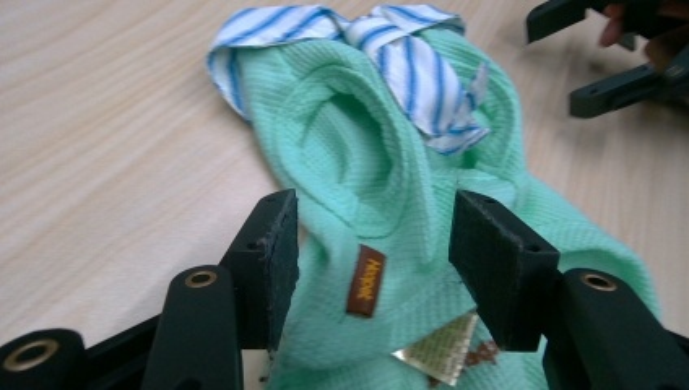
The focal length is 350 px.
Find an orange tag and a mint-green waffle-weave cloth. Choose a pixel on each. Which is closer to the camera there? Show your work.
Orange tag: pixel (364, 288), depth ~ 13.1 cm
Mint-green waffle-weave cloth: pixel (376, 184), depth ~ 15.6 cm
Comparison: 13.1 < 15.6
Closer to the camera: orange tag
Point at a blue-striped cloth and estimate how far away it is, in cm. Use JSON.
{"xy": [439, 101], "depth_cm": 15.6}
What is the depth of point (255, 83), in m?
0.16
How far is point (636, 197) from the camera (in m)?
0.22
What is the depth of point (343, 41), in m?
0.17
